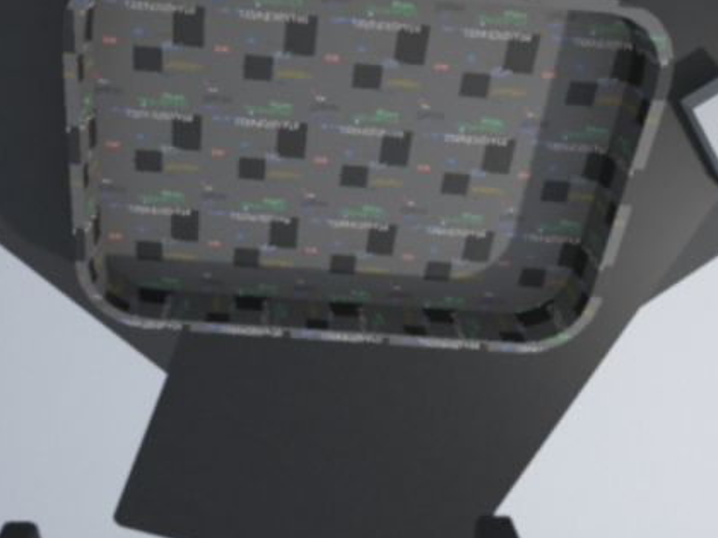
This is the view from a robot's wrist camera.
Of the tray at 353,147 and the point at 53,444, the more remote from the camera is the point at 53,444.
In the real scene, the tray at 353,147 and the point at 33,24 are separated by 7.6in, point to point.
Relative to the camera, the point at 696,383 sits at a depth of 58.0in.
